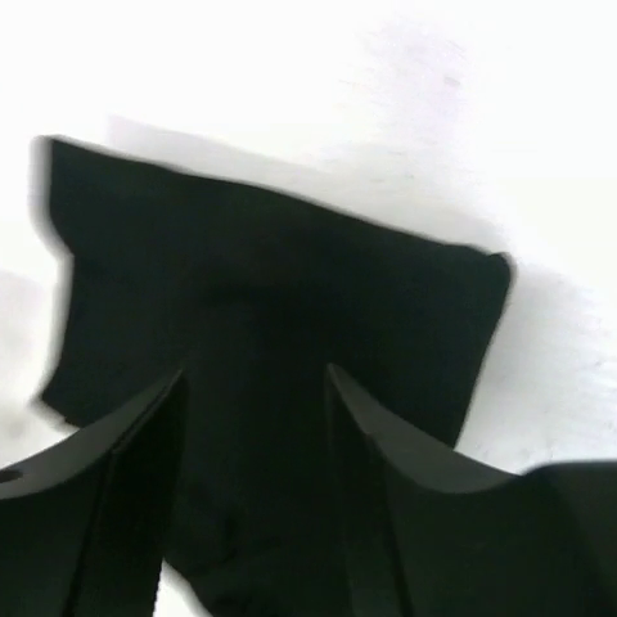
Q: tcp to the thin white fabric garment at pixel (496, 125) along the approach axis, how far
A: roughly 3.1 inches
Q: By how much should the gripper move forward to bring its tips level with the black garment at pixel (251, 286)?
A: roughly 2.2 inches
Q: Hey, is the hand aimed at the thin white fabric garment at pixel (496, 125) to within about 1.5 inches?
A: no
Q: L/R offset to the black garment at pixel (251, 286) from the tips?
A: left: 0.1 inches
